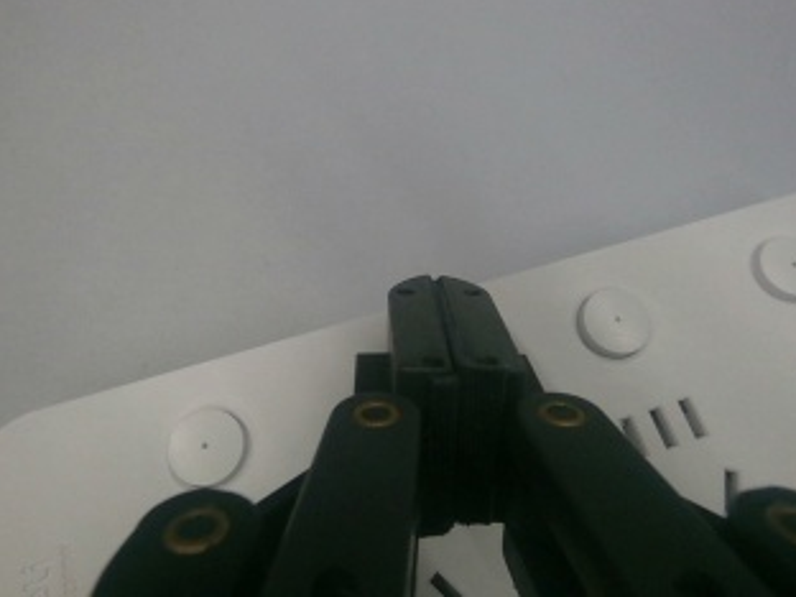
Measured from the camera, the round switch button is eleven centimetres away.
